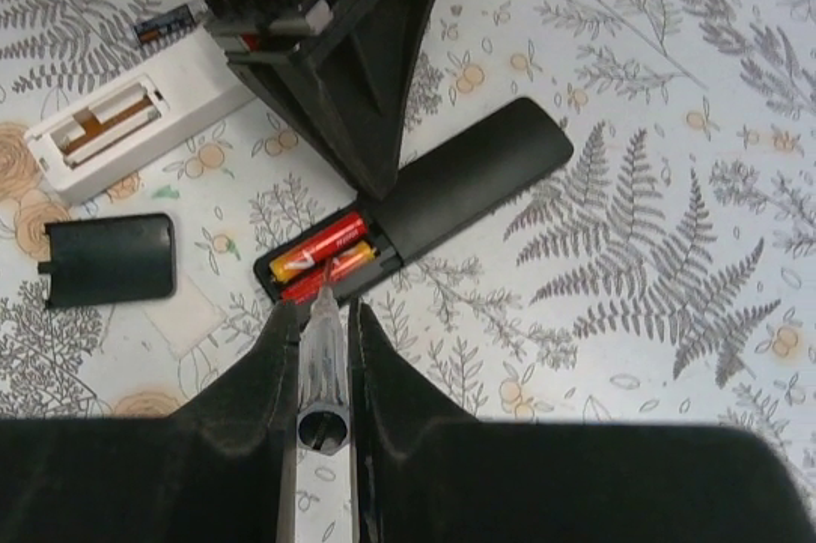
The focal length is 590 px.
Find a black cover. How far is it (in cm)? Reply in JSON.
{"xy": [110, 260], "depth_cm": 25.6}
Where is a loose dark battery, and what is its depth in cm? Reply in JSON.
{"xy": [164, 23], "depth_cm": 28.6}
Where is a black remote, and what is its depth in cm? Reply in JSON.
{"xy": [455, 181], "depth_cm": 25.9}
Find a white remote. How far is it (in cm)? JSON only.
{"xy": [125, 128], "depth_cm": 26.8}
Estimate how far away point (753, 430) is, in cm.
24.5
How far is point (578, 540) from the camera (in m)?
0.031
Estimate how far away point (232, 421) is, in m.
0.077
